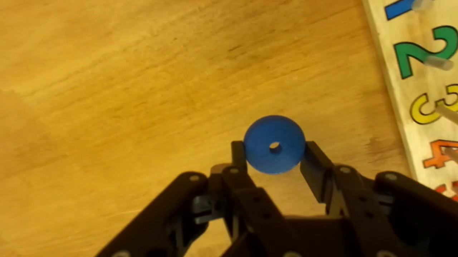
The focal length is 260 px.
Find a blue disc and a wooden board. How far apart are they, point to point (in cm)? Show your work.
Blue disc: at (272, 157), depth ≈ 16.1 cm
Wooden board: at (415, 35), depth ≈ 19.1 cm
Gap in the image plane ≈ 13.9 cm
Depth gap = 19.1 - 16.1 = 3.0 cm
Straight-line distance = √(gap in the image plane² + depth gap²) = √(13.9² + 3.0²) = 14.2 cm
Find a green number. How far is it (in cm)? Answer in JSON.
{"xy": [408, 49], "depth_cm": 19.6}
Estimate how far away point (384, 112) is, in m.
0.222
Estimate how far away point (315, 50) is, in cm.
20.6
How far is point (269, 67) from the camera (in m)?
0.214
